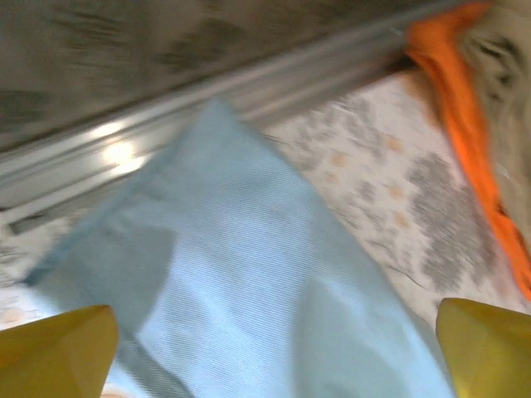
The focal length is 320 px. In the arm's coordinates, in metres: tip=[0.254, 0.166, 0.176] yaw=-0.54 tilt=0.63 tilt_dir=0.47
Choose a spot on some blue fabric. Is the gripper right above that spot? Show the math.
Blue fabric: at (249, 274)
Going straight down, the gripper lands at: (197, 261)
Gap right in the picture: about 0.037 m
Gap up in the picture: about -0.012 m
Picture right, in the arm's axes = (cos(yaw), sin(yaw)) = (cos(-0.54), sin(-0.54)) = (0.858, -0.514)
Picture up, in the arm's axes = (-sin(yaw), cos(yaw)) = (0.514, 0.858)
Move = gap right * picture right + gap up * picture up = 0.037 * (0.858, -0.514) + (-0.012) * (0.514, 0.858) = (0.026, -0.029) m
Goal = tip + move = (0.254, 0.166) + (0.026, -0.029) = (0.280, 0.137) m
Length of the move = sqrt(0.026^2 + (-0.029)^2) = 0.039 m
Lined up (within 0.02 m)? 0.039 >= 0.02, so no
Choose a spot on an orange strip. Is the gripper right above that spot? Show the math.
Orange strip: at (465, 124)
Going straight down, the gripper lands at: (197, 261)
Gap right in the picture: about 0.248 m
Gap up in the picture: about 0.119 m
Picture right, in the arm's axes = (cos(yaw), sin(yaw)) = (cos(-0.54), sin(-0.54)) = (0.858, -0.514)
Picture up, in the arm's axes = (-sin(yaw), cos(yaw)) = (0.514, 0.858)
Move = gap right * picture right + gap up * picture up = 0.248 * (0.858, -0.514) + 0.119 * (0.514, 0.858) = (0.274, -0.025) m
Goal = tip + move = (0.254, 0.166) + (0.274, -0.025) = (0.528, 0.141) m
Length of the move = sqrt(0.274^2 + (-0.025)^2) = 0.275 m
Lined up (within 0.02 m)? 0.275 >= 0.02, so no
